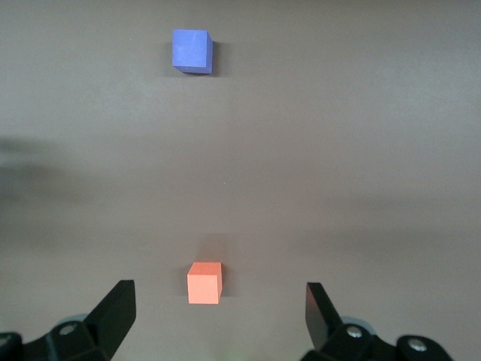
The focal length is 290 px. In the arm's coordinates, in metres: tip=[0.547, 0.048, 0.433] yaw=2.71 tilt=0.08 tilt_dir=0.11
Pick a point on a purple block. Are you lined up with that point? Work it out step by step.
Purple block: pixel (193, 51)
Where the gripper would land: (248, 177)
Offset right in the picture ≈ -0.089 m
Offset up in the picture ≈ 0.230 m
Picture right, in the arm's axes = (cos(yaw), sin(yaw)) = (cos(2.71), sin(2.71)) = (-0.908, 0.418)
Picture up, in the arm's axes = (-sin(yaw), cos(yaw)) = (-0.418, -0.908)
Move = offset right * picture right + offset up * picture up = -0.089 * (-0.908, 0.418) + 0.230 * (-0.418, -0.908) = (-0.015, -0.246) m
New position = tip + move = (0.547, 0.048) + (-0.015, -0.246) = (0.532, -0.198) m
Distance to move = sqrt((-0.015)^2 + (-0.246)^2) = 0.246 m
Lined up (within 0.02 m)? 0.246 >= 0.02, so no
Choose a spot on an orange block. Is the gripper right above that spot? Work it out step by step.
Orange block: pixel (204, 283)
Where the gripper would land: (248, 177)
Offset right in the picture ≈ -0.091 m
Offset up in the picture ≈ -0.205 m
Picture right, in the arm's axes = (cos(yaw), sin(yaw)) = (cos(2.71), sin(2.71)) = (-0.908, 0.418)
Picture up, in the arm's axes = (-sin(yaw), cos(yaw)) = (-0.418, -0.908)
Move = offset right * picture right + offset up * picture up = -0.091 * (-0.908, 0.418) + (-0.205) * (-0.418, -0.908) = (0.168, 0.148) m
New position = tip + move = (0.547, 0.048) + (0.168, 0.148) = (0.715, 0.196) m
Distance to move = sqrt(0.168^2 + 0.148^2) = 0.224 m
Lined up (within 0.02 m)? 0.224 >= 0.02, so no
